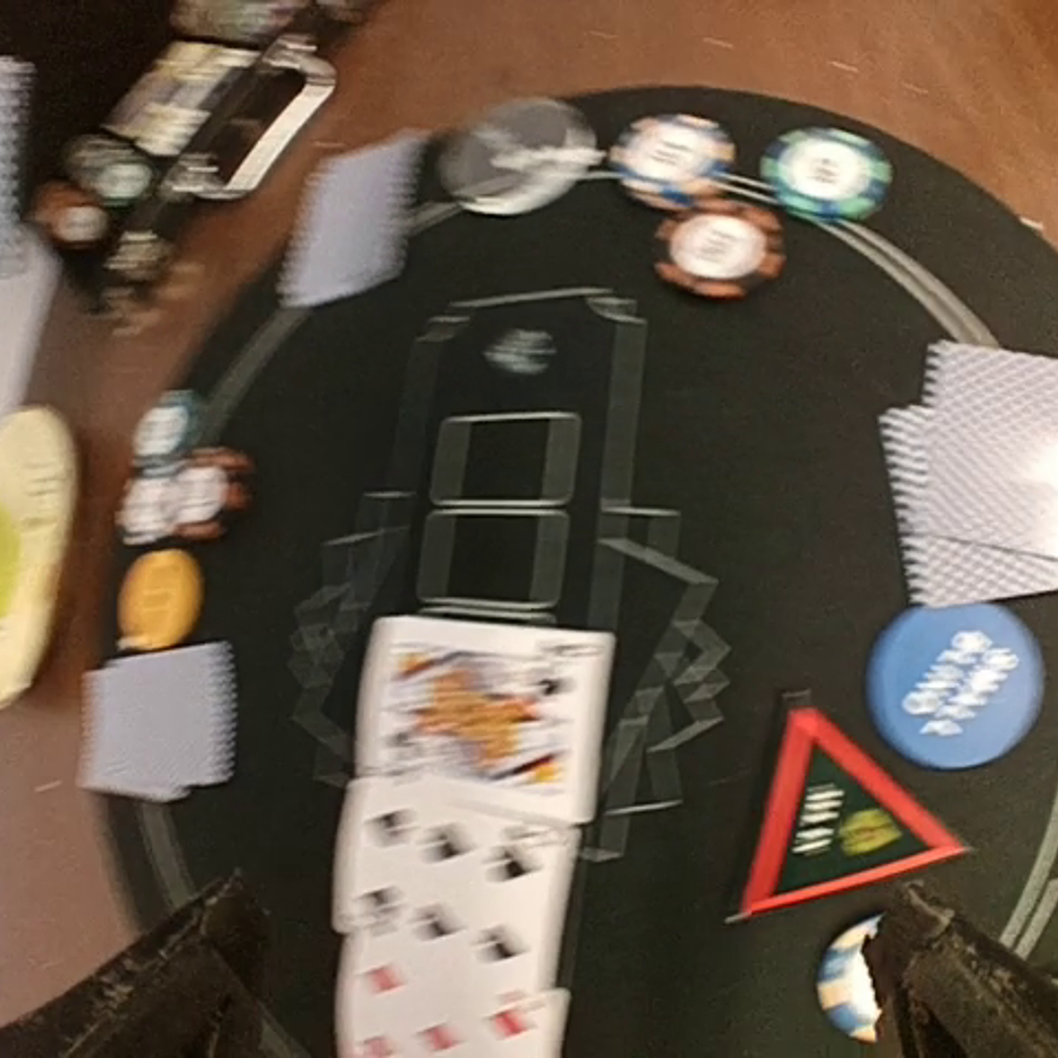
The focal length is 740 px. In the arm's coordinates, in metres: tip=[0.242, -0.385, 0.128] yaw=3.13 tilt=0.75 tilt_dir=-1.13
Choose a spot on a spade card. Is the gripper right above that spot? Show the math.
Spade card: pixel (479, 706)
Going straight down, the gripper lands at: (727, 821)
Gap right in the picture: about -0.082 m
Gap up in the picture: about 0.036 m
Picture right, in the arm's axes = (cos(yaw), sin(yaw)) = (cos(3.13), sin(3.13)) = (-1.000, 0.012)
Picture up, in the arm's axes = (-sin(yaw), cos(yaw)) = (-0.012, -1.000)
Move = gap right * picture right + gap up * picture up = -0.082 * (-1.000, 0.012) + 0.036 * (-0.012, -1.000) = (0.082, -0.037) m
New position = tip + move = (0.242, -0.385) + (0.082, -0.037) = (0.324, -0.422) m
Distance to move = sqrt(0.082^2 + (-0.037)^2) = 0.090 m
Lined up (within 0.02 m)? 0.090 >= 0.02, so no
